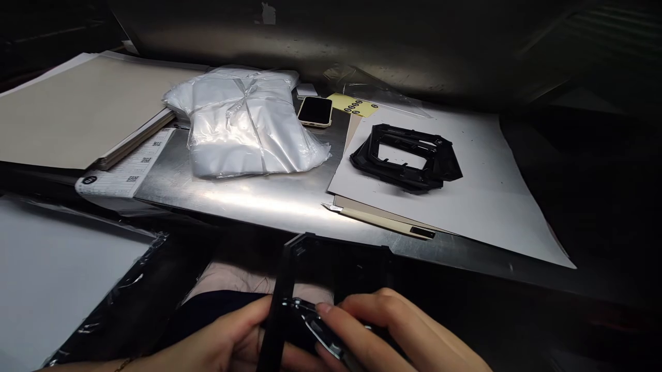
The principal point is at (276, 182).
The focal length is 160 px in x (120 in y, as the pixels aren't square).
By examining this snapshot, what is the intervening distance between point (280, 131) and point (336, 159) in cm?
12.6

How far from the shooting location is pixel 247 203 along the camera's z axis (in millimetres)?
244

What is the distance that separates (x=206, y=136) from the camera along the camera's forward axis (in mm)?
296

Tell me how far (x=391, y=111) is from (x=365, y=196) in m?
0.35

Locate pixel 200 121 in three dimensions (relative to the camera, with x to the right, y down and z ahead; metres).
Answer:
(-0.141, -0.149, 0.302)

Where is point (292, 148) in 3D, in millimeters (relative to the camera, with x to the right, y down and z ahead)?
(27, -79, 287)

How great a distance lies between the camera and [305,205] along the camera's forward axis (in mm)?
246

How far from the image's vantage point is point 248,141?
295 millimetres

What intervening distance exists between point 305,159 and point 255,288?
17.17 inches

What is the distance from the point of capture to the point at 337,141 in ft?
1.12

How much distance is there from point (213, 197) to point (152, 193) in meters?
0.09

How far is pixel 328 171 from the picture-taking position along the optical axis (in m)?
0.29

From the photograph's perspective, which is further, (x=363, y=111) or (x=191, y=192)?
(x=363, y=111)

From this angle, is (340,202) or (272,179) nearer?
(340,202)

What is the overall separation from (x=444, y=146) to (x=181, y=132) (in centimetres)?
50.3

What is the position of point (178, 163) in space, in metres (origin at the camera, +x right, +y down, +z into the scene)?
(-0.172, -0.043, 0.286)

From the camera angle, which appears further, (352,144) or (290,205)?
(352,144)

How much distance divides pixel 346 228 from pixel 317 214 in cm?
4.6

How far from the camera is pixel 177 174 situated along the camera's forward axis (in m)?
0.27

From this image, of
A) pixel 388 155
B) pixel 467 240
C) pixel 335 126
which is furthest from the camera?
pixel 335 126

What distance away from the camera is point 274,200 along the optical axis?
0.25 metres

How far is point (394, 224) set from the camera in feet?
0.76

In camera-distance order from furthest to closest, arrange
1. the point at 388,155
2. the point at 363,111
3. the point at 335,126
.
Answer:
1. the point at 363,111
2. the point at 335,126
3. the point at 388,155
